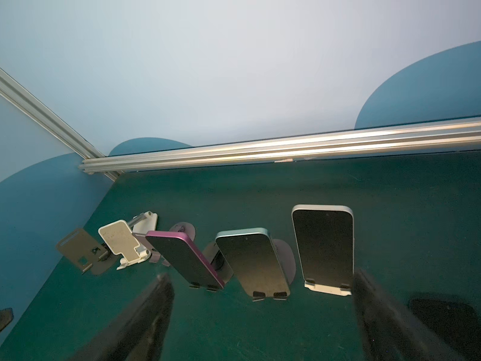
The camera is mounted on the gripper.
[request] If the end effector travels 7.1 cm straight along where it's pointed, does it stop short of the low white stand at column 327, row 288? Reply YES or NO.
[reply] YES
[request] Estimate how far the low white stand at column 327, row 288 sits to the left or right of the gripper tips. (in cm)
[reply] 10.8 cm right
